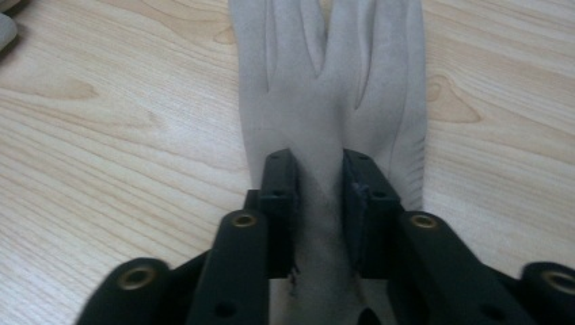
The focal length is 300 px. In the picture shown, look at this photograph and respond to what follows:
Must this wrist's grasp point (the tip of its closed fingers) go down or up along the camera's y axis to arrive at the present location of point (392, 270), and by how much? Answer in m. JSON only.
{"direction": "down", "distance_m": 0.019}

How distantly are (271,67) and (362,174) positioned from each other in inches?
2.57

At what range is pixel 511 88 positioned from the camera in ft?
0.446

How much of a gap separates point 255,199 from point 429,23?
137 mm

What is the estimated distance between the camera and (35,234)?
110 mm

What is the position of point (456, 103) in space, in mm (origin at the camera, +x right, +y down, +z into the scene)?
(77, -27, 133)

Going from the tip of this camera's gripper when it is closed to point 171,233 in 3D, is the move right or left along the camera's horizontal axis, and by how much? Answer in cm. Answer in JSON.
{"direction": "left", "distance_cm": 5.2}

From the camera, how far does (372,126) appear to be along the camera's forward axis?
0.106 m

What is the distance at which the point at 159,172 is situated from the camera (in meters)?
0.119

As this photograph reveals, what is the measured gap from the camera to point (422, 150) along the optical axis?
0.110m

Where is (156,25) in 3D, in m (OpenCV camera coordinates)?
(-0.068, -0.072, 0.153)

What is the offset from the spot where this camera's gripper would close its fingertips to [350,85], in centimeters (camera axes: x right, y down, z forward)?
(1.6, -3.8, 0.3)

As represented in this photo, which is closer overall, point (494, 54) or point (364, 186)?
point (364, 186)

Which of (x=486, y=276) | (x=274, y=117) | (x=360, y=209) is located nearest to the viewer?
(x=486, y=276)

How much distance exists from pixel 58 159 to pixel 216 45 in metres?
0.087

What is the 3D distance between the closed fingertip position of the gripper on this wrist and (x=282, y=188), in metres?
0.035

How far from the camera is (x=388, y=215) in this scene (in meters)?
0.075

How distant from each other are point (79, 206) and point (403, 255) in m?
0.117

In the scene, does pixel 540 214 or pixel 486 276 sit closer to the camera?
pixel 486 276

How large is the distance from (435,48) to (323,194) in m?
0.106

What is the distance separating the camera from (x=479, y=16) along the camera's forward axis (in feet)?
0.507

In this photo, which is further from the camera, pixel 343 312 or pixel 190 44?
pixel 190 44

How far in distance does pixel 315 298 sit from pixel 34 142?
0.132 m

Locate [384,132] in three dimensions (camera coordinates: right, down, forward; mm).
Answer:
(35, -11, 106)

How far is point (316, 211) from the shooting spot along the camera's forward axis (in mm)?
93

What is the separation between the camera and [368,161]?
91 mm

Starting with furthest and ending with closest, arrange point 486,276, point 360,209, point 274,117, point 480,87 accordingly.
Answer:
point 480,87
point 274,117
point 360,209
point 486,276
